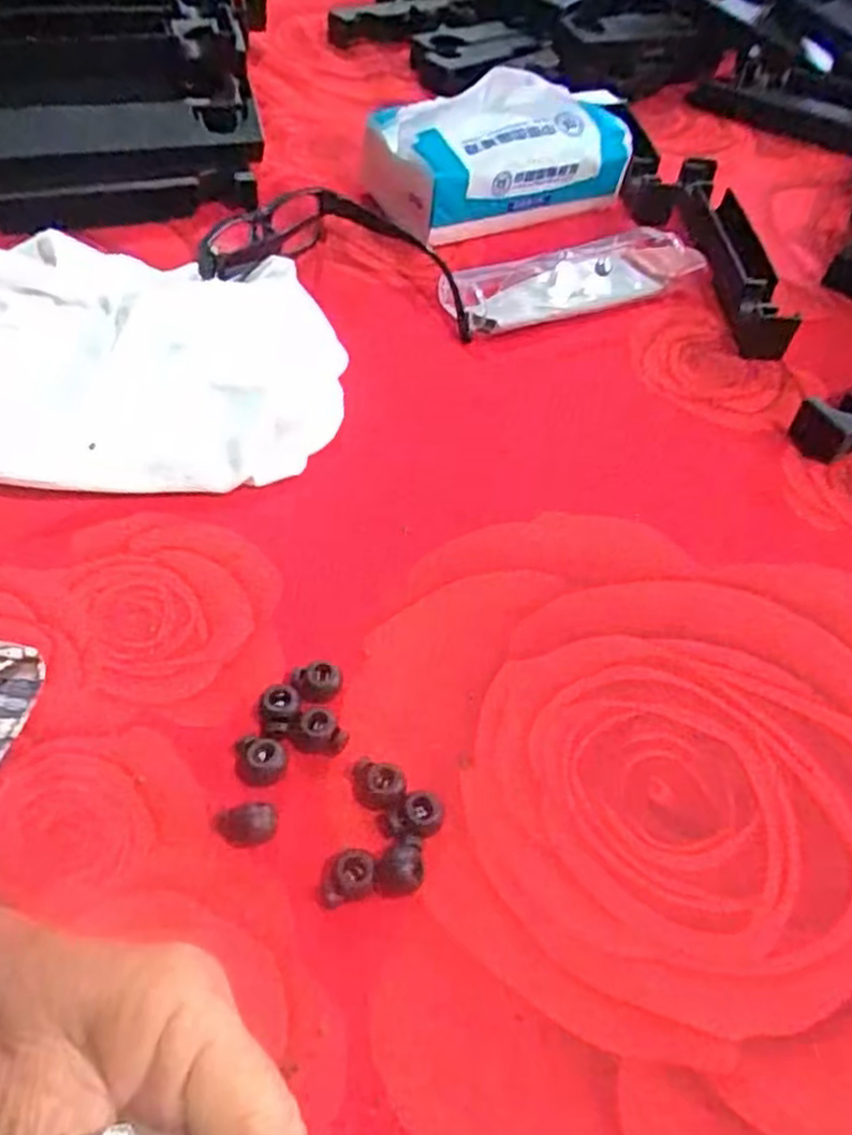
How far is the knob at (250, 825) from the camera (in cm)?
26.4
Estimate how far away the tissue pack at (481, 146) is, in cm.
51.7
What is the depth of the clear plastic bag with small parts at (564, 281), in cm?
47.6
